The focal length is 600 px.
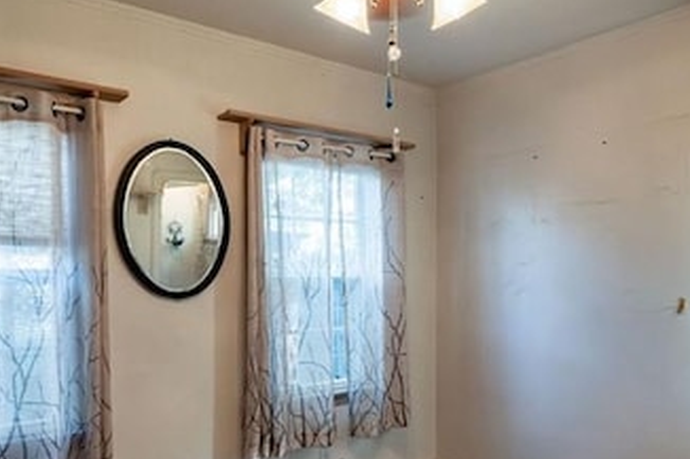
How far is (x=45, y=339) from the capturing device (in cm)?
251

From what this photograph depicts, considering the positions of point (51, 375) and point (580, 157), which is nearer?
point (51, 375)

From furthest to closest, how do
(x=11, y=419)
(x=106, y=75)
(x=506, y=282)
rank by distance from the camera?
(x=506, y=282), (x=106, y=75), (x=11, y=419)

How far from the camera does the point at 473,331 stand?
3.61 meters

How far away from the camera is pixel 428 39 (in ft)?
10.2

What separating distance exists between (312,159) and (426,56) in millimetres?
835

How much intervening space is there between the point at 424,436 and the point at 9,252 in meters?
2.53

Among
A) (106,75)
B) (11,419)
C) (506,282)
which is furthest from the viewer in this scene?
(506,282)

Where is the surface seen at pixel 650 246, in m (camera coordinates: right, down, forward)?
(1.44, 0.08, 2.70)

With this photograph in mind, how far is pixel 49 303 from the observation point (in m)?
2.54

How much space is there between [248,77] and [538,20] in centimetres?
144

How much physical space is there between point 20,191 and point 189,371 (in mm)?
1044

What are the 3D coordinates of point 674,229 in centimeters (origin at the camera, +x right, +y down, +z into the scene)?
(150, 0, 262)

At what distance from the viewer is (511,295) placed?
3.38 meters

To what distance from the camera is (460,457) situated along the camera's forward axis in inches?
142

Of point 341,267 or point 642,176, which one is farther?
point 341,267

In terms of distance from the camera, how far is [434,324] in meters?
3.87

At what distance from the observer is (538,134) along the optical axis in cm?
329

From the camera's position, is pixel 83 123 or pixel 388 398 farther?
pixel 388 398

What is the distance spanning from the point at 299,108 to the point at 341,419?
1727 millimetres

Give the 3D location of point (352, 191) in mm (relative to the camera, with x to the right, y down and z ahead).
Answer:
(58, -196, 3422)

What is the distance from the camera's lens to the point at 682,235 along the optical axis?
8.49 ft

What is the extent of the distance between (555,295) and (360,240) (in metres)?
1.12
